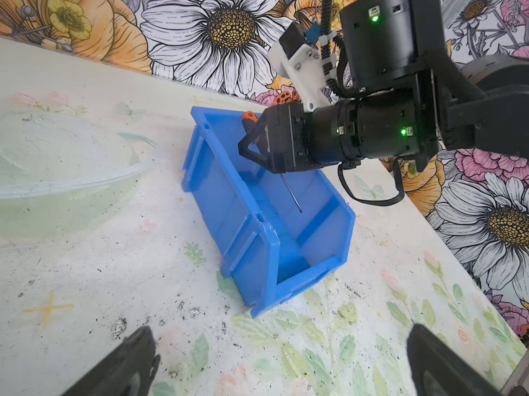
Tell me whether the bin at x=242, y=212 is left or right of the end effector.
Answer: Left
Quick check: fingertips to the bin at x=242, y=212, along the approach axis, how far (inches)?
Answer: 7.1 inches
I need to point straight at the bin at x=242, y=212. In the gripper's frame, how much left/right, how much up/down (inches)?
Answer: Left 1.6 inches and down 2.0 inches
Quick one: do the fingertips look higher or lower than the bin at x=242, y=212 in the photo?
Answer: Lower
